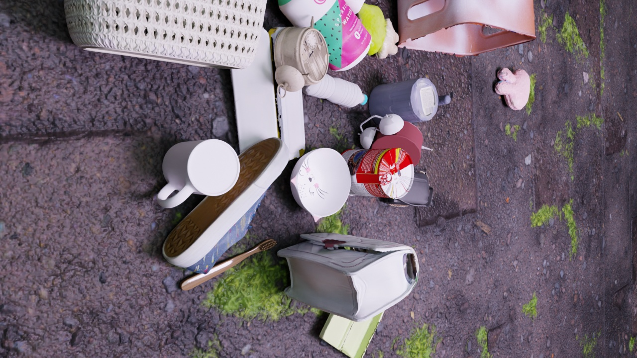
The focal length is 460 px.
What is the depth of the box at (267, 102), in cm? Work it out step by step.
Endpoints: (263, 30), (292, 159)
Real size ≈ 20.7 cm
Apparent size = √((292 - 263)² + (159 - 30)²) = 132 px
Distance = focal length × real size / apparent size = 460 × 20.7 / 132 = 72.1 cm
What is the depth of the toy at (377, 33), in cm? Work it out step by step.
Endpoints: (371, 4), (384, 58)
Real size ≈ 10.5 cm
Apparent size = √((384 - 371)² + (58 - 4)²) = 56 px
Distance = focal length × real size / apparent size = 460 × 10.5 / 56 = 86.2 cm
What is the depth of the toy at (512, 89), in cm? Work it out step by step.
Endpoints: (517, 69), (517, 110)
Real size ≈ 10.3 cm
Apparent size = 110 - 69 = 41 px
Distance = focal length × real size / apparent size = 460 × 10.3 / 41 = 115.6 cm
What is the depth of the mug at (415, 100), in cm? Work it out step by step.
Endpoints: (368, 107), (452, 95)
Real size ≈ 16.2 cm
Apparent size = √((452 - 368)² + (107 - 95)²) = 85 px
Distance = focal length × real size / apparent size = 460 × 16.2 / 85 = 87.7 cm
